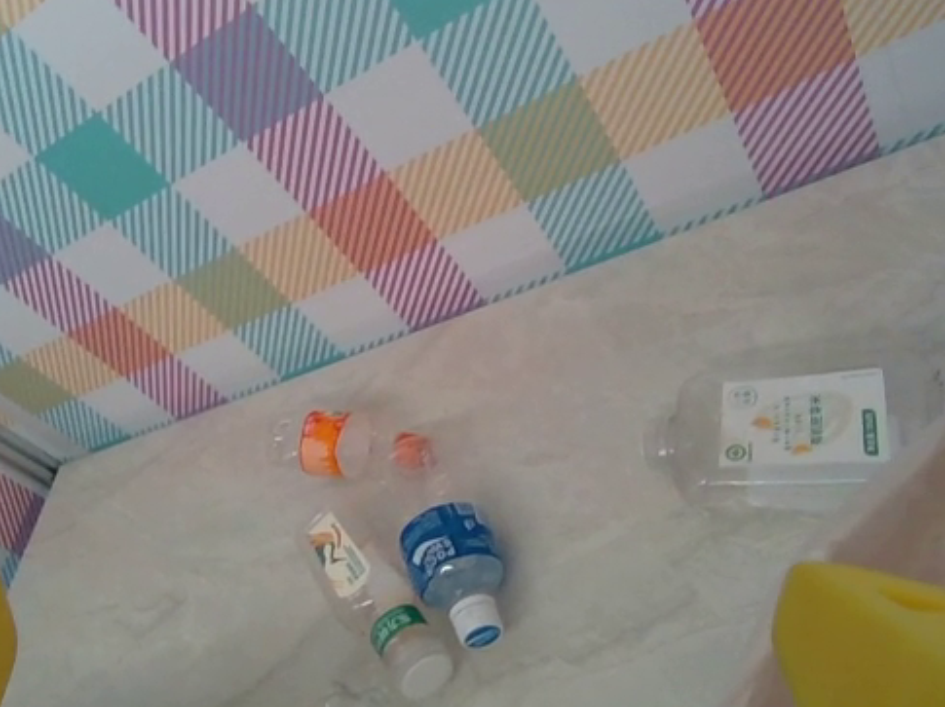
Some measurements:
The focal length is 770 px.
Input: I'd like to know the width of the blue-labelled bottle at pixel (x=451, y=554). [cm]
Output: 6.5
Input: How far does the camera sit from the blue-labelled bottle at pixel (x=451, y=554) (cm)?
Output: 51.1
